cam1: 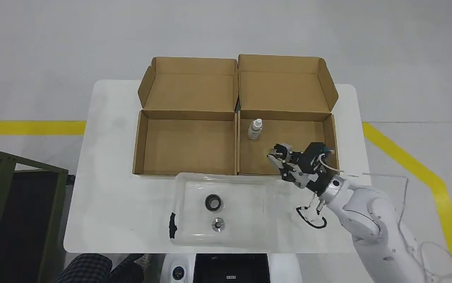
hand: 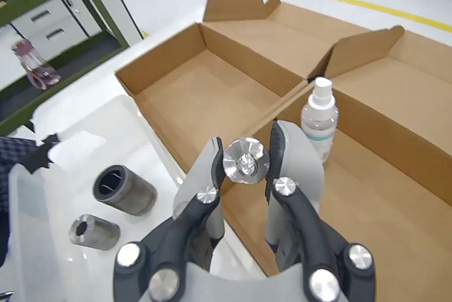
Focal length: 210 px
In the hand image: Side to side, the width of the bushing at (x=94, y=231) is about four centimetres.
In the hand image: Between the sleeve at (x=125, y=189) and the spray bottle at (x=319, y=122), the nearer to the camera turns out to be the spray bottle.
